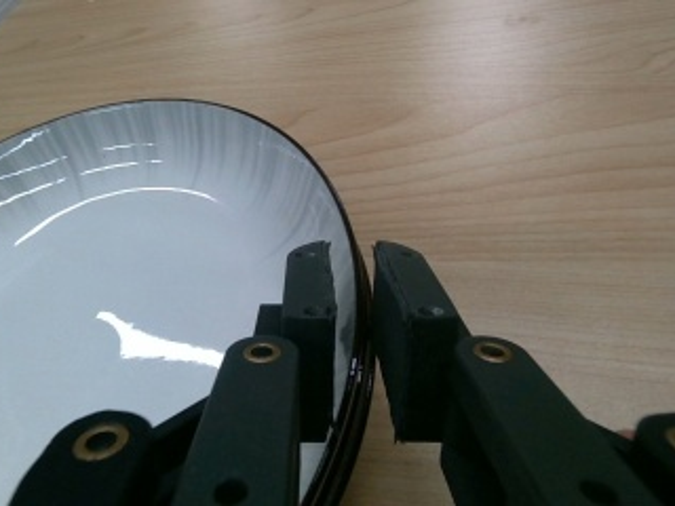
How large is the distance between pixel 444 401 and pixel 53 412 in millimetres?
130

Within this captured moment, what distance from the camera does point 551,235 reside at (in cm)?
16.3

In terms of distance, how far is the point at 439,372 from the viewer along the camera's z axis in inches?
2.95

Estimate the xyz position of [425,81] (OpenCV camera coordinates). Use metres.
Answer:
(0.042, -0.082, 0.222)

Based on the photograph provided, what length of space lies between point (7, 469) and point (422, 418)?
0.421 feet

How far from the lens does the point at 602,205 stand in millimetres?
167

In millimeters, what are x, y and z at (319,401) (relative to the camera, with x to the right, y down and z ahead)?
(-3, 24, 76)

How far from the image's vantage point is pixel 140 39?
0.968ft

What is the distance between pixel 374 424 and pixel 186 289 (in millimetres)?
81

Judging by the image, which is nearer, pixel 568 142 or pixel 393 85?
pixel 568 142

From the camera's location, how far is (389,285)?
3.31 inches

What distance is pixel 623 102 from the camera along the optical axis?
193 millimetres

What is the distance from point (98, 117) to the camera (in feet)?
0.543

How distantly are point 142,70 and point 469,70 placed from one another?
19.0 centimetres

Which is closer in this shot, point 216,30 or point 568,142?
point 568,142

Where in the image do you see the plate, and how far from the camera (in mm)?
(100, 317), 162 mm

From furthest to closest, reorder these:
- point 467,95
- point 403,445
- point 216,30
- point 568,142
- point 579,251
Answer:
1. point 216,30
2. point 467,95
3. point 568,142
4. point 579,251
5. point 403,445

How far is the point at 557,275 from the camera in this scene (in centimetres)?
15.4
